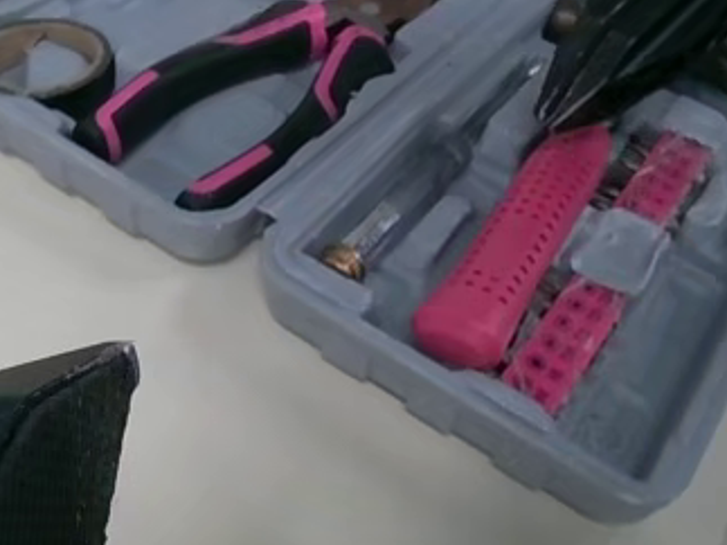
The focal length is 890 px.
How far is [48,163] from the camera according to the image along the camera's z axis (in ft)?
0.82

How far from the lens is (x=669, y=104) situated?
11.91 inches

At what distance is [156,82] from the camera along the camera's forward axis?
0.27m

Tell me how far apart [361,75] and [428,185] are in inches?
1.94

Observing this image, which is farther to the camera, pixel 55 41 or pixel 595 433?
pixel 55 41

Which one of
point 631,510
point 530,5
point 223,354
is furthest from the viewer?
point 530,5

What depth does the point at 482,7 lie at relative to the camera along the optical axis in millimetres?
320

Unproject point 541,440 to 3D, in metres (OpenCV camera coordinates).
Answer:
(0.041, 0.038, 0.201)

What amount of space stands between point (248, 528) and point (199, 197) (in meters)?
0.09

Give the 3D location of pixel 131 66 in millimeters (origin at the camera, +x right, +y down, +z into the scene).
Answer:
(-74, -66, 287)

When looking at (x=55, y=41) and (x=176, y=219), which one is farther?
(x=55, y=41)

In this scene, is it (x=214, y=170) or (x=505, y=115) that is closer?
(x=214, y=170)

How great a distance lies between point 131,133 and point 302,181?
5.4 centimetres

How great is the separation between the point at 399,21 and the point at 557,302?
0.13 m

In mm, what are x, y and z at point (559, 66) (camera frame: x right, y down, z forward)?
(56, -59, 256)

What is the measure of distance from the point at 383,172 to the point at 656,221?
8.2 centimetres

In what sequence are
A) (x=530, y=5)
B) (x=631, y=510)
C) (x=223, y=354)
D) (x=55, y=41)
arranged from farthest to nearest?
(x=530, y=5) > (x=55, y=41) > (x=223, y=354) > (x=631, y=510)

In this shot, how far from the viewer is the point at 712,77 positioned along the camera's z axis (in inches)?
12.46

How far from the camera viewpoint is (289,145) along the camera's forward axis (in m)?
0.26

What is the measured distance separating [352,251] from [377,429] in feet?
0.16

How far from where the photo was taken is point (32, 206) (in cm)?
25.2

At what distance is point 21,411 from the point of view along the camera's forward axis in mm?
73

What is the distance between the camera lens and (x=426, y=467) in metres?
0.22
